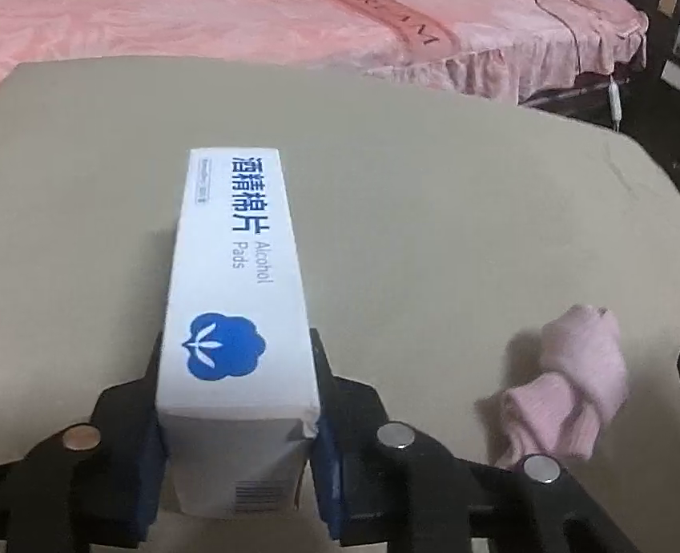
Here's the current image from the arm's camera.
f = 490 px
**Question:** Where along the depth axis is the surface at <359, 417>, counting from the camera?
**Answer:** 3.7 inches.

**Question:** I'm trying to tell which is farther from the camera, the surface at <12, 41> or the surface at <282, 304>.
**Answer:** The surface at <12, 41> is more distant.

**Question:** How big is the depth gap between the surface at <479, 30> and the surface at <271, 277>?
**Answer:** Around 26.6 inches, I think.

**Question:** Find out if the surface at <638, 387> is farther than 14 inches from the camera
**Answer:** no

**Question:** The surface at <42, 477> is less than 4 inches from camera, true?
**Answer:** yes

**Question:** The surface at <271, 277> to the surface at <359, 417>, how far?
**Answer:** Roughly 1.5 inches in a straight line.

